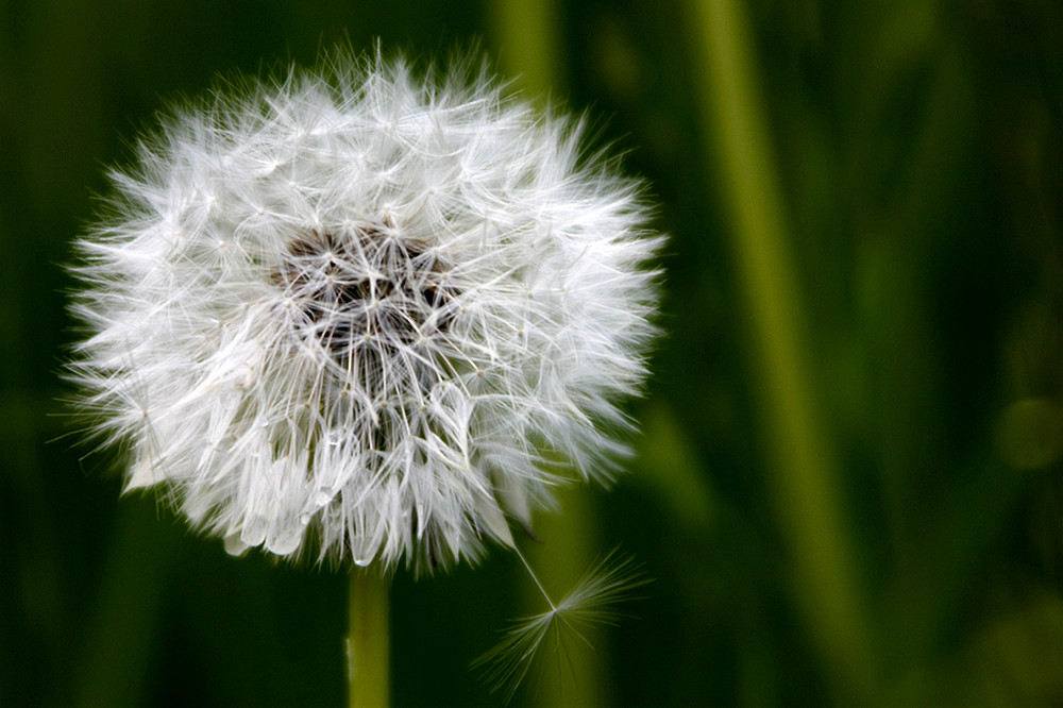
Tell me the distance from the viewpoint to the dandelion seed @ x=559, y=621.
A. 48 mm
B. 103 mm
B
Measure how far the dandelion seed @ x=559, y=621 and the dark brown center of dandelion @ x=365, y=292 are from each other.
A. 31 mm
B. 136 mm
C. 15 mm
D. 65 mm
A
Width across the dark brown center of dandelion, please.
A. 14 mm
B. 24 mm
A
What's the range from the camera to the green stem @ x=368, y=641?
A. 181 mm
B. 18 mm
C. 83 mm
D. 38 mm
C
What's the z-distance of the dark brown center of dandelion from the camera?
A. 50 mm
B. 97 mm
B
